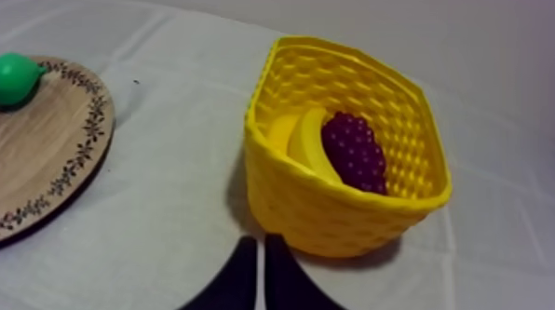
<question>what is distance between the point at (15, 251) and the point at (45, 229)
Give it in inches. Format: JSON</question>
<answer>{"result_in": 1.4}</answer>
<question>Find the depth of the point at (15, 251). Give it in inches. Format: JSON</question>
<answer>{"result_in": 9.3}</answer>
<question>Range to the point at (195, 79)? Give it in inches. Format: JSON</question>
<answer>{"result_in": 18.1}</answer>
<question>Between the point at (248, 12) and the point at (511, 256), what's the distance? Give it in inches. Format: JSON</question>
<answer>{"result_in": 22.3}</answer>
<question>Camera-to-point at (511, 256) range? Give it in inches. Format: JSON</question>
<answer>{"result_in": 14.8}</answer>
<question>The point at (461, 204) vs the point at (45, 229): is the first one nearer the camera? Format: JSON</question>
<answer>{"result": false}</answer>
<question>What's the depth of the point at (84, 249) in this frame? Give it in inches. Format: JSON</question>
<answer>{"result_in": 10.2}</answer>
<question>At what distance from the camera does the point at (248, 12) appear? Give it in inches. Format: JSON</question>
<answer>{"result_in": 24.0}</answer>
